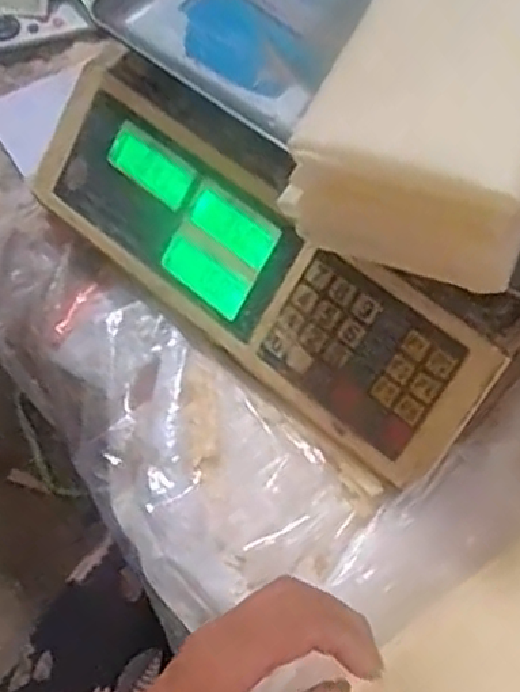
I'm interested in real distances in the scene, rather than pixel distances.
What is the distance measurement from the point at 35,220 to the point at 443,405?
321mm

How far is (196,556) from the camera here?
1.473 ft

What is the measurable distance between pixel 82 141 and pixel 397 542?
12.92 inches

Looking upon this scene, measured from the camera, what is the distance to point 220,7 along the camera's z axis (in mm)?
540

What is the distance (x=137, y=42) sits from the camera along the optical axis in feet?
1.719

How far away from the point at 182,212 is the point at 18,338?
0.524 ft

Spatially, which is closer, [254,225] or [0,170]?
[254,225]

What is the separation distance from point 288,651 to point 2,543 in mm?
730

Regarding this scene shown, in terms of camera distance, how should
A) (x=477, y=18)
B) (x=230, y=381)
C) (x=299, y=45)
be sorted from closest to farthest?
(x=477, y=18) < (x=230, y=381) < (x=299, y=45)

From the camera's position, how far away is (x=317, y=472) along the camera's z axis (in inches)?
18.26

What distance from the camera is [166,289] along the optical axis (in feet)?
1.720

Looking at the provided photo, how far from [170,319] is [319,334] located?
115 millimetres

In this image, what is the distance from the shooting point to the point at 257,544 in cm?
44.2

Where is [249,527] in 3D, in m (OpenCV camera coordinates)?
(-0.006, 0.103, 0.451)

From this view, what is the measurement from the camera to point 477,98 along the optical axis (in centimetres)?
39.4

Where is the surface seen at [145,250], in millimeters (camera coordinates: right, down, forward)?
(-71, -59, 529)

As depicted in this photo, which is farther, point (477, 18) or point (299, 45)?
point (299, 45)

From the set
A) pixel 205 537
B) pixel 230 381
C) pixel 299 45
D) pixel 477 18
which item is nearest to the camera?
pixel 477 18

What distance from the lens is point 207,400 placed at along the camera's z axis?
497 mm

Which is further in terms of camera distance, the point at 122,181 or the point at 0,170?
the point at 0,170

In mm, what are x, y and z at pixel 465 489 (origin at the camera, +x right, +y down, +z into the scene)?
(113, 79, 435)

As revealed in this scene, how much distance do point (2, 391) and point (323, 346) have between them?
716mm

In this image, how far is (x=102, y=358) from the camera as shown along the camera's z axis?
1.725ft
